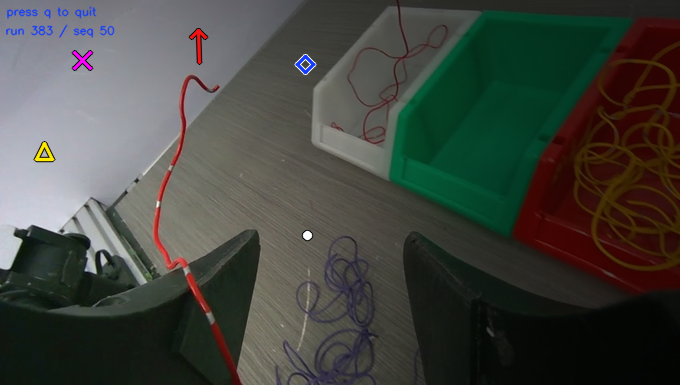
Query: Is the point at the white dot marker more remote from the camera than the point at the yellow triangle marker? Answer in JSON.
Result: {"value": false}
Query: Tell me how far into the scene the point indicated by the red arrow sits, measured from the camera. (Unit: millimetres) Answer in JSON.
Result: {"value_mm": 674}
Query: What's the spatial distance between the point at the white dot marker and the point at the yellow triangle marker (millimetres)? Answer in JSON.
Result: {"value_mm": 513}
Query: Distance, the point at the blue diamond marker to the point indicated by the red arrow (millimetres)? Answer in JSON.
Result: {"value_mm": 263}
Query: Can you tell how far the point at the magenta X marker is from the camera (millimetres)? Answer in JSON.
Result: {"value_mm": 566}
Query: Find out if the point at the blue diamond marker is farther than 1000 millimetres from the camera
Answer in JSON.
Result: {"value": false}
